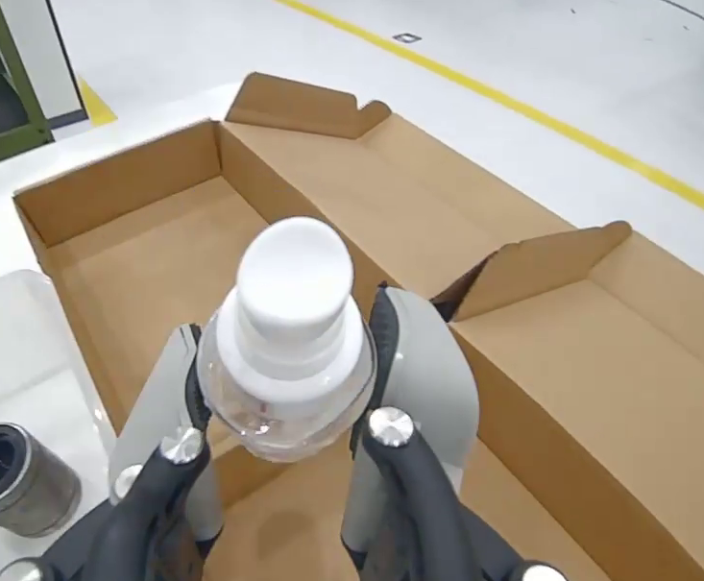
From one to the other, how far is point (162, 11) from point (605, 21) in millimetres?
2602

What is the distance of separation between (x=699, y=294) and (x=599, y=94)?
209.8 centimetres

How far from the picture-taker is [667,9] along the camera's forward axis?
10.331 ft

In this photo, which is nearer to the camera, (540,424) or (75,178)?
(540,424)

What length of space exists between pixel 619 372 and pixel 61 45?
2.137m

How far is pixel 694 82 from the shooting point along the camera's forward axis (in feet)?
7.740

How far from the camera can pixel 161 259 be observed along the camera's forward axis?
1.410 ft

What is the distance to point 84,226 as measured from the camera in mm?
446

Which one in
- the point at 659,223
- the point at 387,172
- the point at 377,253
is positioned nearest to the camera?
the point at 377,253

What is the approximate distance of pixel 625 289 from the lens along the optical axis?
0.432 meters

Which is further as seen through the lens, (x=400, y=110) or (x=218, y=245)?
(x=400, y=110)

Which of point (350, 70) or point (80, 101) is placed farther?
point (350, 70)

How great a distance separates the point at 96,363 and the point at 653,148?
2117mm

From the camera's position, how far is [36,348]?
0.321 m

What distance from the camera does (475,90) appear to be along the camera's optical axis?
6.878 ft

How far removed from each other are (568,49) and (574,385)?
2.738m

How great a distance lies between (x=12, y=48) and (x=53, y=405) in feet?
2.603

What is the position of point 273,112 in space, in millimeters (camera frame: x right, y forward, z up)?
(-91, 510, 195)

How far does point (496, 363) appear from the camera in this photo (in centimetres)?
29.5

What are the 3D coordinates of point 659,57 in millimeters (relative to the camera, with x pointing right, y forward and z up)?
(1588, 2545, 1216)

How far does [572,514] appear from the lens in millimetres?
283

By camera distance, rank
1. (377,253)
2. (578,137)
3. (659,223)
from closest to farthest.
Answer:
(377,253), (659,223), (578,137)

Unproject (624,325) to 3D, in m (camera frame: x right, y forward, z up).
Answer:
(0.224, 0.398, -0.029)
